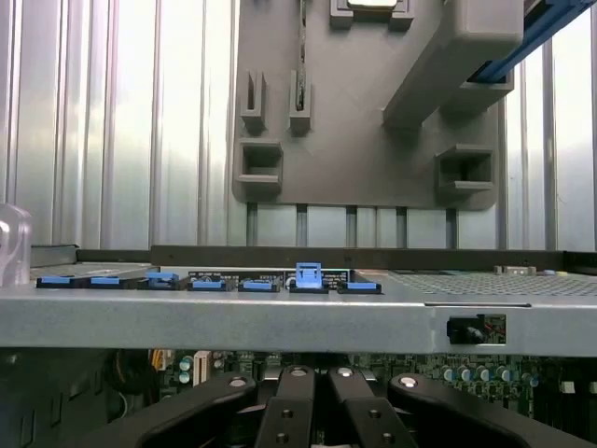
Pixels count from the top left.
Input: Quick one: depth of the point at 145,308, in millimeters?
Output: 123 millimeters
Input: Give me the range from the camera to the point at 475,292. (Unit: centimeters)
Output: 15.4 centimeters
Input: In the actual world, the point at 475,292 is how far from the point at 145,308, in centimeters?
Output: 13.0 centimeters
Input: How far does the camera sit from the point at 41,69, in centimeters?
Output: 29.5 centimeters
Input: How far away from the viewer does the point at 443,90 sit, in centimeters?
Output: 22.4 centimeters
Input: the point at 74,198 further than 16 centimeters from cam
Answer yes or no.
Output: Yes
